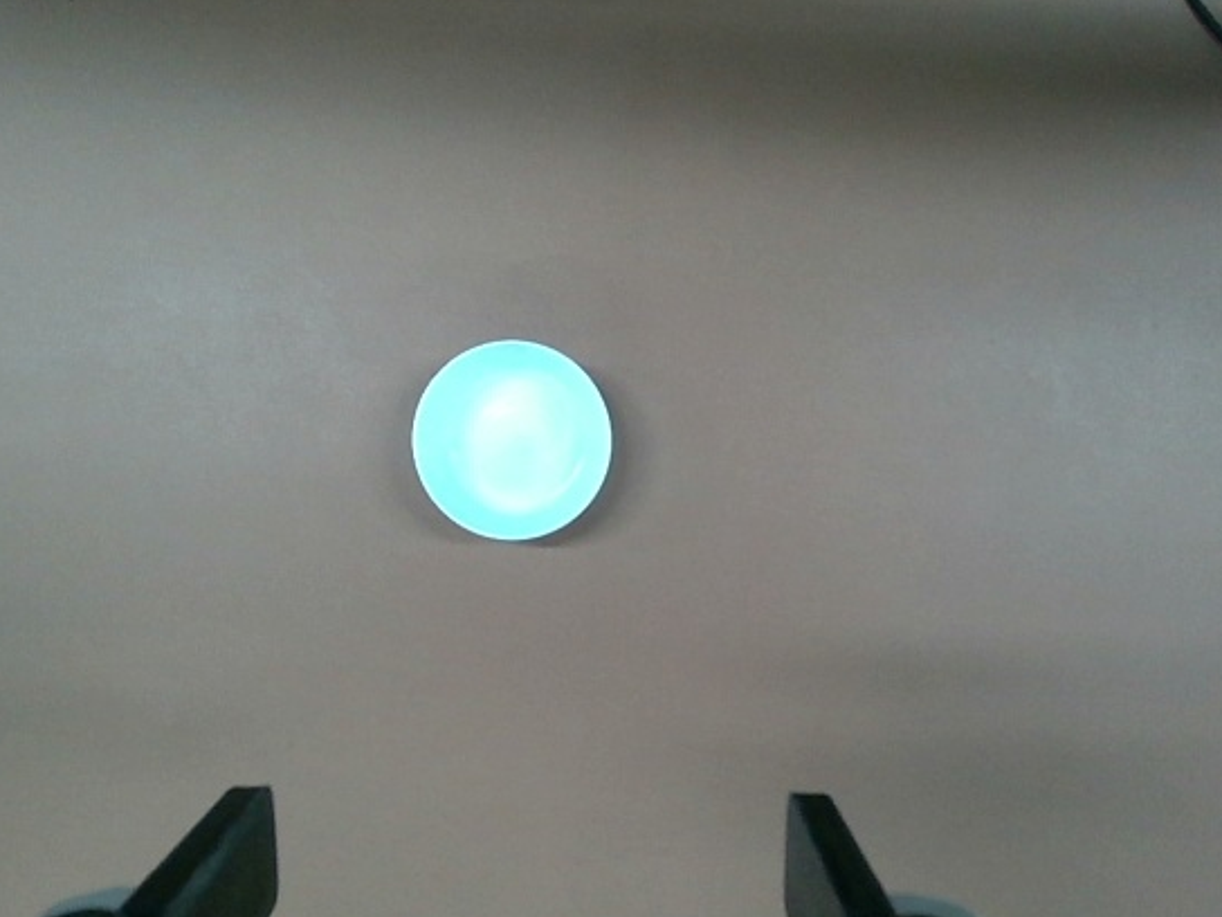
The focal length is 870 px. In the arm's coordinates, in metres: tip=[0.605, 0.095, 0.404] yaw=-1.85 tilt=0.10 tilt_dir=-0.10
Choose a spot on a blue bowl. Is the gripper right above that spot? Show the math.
Blue bowl: at (513, 423)
Going straight down, the gripper lands at: (586, 579)
Error right in the picture ≈ -0.044 m
Error up in the picture ≈ 0.101 m
Picture right, in the arm's axes = (cos(yaw), sin(yaw)) = (cos(-1.85), sin(-1.85)) = (-0.276, -0.961)
Picture up, in the arm's axes = (-sin(yaw), cos(yaw)) = (0.961, -0.276)
Move = error right · picture right + error up · picture up = -0.044 · (-0.276, -0.961) + 0.101 · (0.961, -0.276) = (0.109, 0.014) m
New position = tip + move = (0.605, 0.095) + (0.109, 0.014) = (0.714, 0.109) m
Length of the move = √(0.109² + 0.014²) = 0.110 m
Lined up (within 0.02 m)? 0.110 ≥ 0.02, so no
